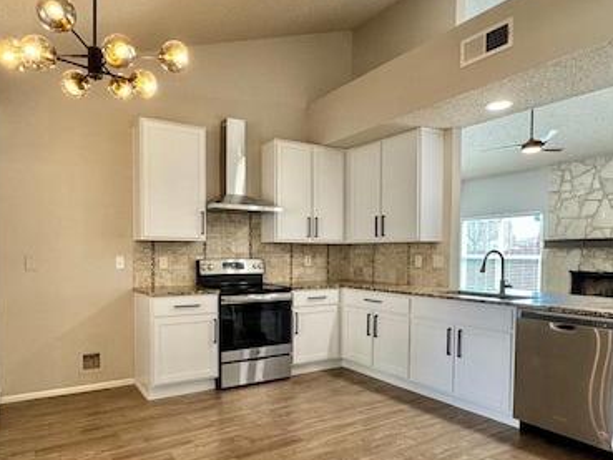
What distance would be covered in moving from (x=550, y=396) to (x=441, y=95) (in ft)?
7.26

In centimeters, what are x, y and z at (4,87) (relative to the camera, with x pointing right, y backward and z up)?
(-243, -348, 113)

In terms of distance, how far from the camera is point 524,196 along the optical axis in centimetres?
835

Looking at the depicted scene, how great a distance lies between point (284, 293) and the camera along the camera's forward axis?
13.5 feet

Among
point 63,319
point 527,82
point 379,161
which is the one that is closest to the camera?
point 527,82

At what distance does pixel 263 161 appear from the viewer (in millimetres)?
4704

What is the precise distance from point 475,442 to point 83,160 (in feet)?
12.4

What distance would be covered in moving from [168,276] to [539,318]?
3100mm

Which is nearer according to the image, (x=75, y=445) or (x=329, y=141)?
(x=75, y=445)

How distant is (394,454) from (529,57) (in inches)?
99.3

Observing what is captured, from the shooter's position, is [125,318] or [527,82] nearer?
[527,82]

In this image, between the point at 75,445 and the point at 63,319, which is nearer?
the point at 75,445

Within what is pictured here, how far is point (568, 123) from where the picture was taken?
599 centimetres

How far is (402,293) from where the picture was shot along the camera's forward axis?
12.8ft

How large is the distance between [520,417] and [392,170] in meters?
2.40

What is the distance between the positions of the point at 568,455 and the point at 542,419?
0.83 ft

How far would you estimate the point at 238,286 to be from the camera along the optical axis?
4.11 m

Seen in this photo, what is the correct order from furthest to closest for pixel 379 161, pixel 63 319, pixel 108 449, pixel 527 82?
pixel 379 161 > pixel 63 319 > pixel 527 82 > pixel 108 449

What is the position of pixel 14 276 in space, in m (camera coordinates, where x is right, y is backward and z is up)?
(-2.41, -3.42, -0.39)

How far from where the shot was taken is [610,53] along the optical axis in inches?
104

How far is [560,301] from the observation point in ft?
10.7

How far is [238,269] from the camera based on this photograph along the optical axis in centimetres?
436

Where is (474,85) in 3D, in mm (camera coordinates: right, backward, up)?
(1116, -3187, 951)
